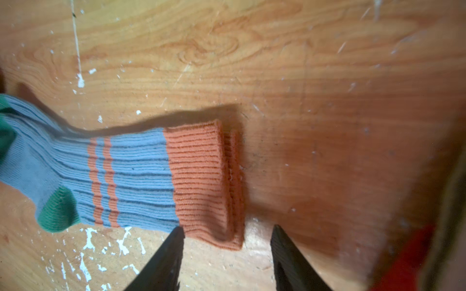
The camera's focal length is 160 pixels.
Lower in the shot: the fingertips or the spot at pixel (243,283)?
the spot at pixel (243,283)
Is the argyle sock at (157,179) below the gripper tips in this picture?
no
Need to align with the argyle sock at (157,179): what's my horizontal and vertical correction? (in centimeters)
5.5 left, 0.7 up
